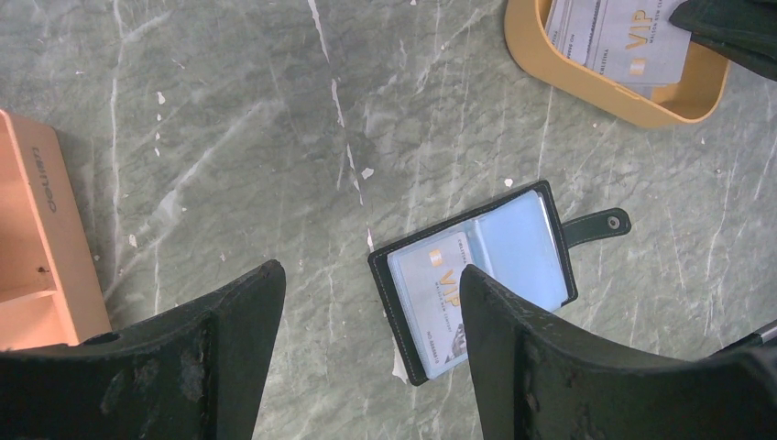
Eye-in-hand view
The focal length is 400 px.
Horizontal side of the orange tray at pixel (33, 188) where the fingertips appear: right
In order to be centred horizontally, the wallet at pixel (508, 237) would have to be shifted to the left.
the wallet is the destination; in depth from the camera, the orange tray at pixel (33, 188) goes farther
